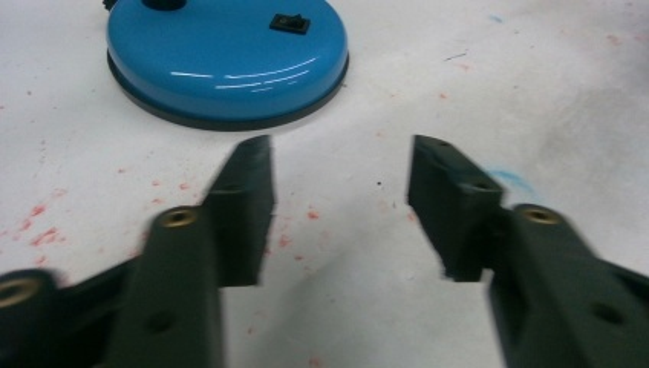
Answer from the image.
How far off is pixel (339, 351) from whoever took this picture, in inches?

Depth: 4.6 in.

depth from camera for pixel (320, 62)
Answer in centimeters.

Its depth is about 18.3 cm.

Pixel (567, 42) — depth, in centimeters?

Its depth is about 28.1 cm.

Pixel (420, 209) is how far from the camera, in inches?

Around 4.0 in.

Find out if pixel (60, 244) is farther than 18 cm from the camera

No.

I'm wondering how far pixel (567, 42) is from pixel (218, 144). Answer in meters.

Best guess: 0.302 m.

